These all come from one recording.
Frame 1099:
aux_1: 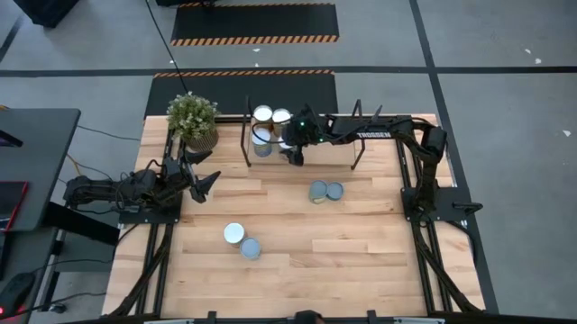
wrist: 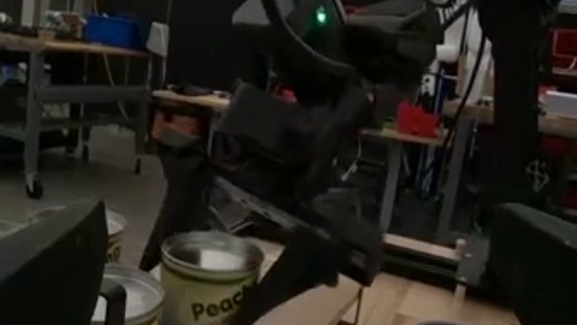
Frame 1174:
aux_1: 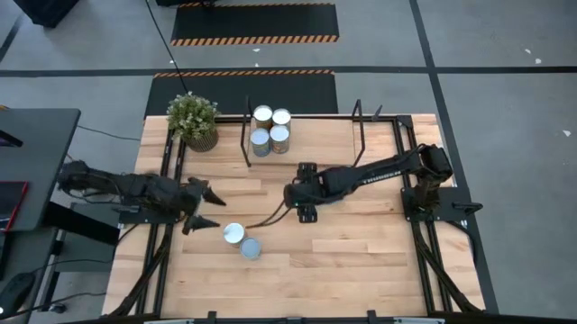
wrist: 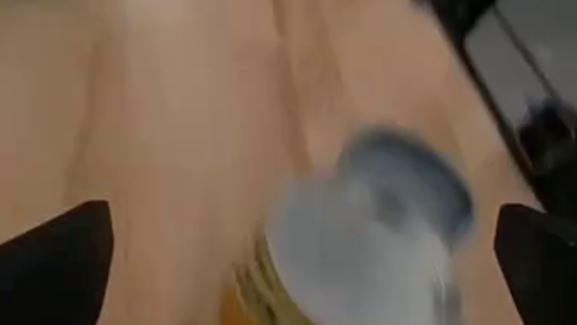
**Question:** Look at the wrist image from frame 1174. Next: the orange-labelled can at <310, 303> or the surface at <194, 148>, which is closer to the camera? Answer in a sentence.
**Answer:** Between the surface at <194, 148> and the orange-labelled can at <310, 303>, the nearer to the camera turns out to be the orange-labelled can at <310, 303>.

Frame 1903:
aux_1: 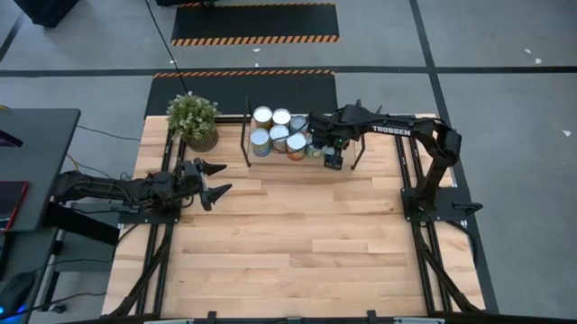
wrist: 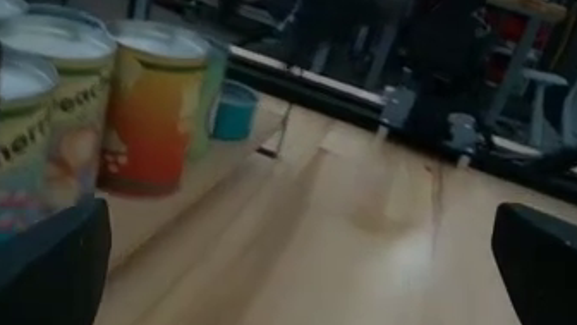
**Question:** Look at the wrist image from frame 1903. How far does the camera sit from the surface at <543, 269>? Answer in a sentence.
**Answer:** Along the camera's viewing axis, the surface at <543, 269> is 9.5cm out.

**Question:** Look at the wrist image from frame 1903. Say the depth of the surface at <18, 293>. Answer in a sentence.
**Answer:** The estimated depth of the surface at <18, 293> from the camera is 7.1cm.

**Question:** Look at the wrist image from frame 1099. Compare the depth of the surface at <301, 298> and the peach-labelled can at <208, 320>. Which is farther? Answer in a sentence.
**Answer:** Depth comparison of the surface at <301, 298> and the peach-labelled can at <208, 320>: the farther is the surface at <301, 298>.

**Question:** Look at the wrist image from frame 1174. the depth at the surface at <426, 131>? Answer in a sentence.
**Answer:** The surface at <426, 131> appears at a camera distance of 43.7cm.

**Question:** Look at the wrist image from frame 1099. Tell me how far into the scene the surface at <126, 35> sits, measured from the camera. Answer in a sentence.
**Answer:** The z-distance from the camera to the surface at <126, 35> is 395.2cm.

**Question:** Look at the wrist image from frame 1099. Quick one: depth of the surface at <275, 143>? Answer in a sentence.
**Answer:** The z-distance from the camera to the surface at <275, 143> is 34.7cm.

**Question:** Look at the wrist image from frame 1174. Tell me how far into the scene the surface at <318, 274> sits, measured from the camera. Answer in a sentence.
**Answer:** The camera's distance to the surface at <318, 274> comes out to 15.8cm.

